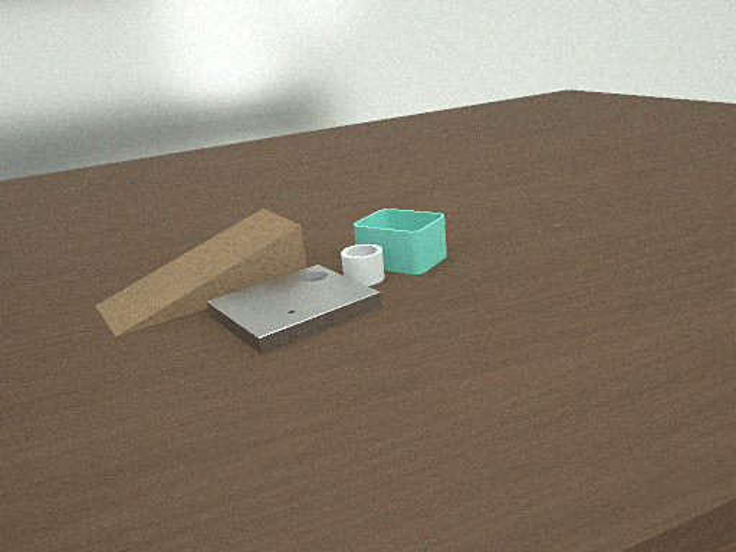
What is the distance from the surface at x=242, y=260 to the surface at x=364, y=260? 0.102 meters
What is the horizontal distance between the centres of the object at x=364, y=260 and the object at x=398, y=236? 0.052 meters
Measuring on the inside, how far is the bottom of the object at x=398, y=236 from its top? 0.037 meters
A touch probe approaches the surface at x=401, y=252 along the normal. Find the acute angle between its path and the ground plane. 0 degrees
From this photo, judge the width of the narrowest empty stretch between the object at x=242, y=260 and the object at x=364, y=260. 0.036 meters
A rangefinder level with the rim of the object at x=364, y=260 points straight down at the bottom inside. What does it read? 0.023 meters
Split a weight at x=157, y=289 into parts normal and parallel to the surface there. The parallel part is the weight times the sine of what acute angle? 16 degrees
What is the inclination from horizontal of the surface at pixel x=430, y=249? 90 degrees
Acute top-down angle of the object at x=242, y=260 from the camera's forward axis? 60 degrees
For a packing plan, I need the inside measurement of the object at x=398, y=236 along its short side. 0.052 meters
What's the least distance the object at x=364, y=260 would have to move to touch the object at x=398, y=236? 0.005 meters
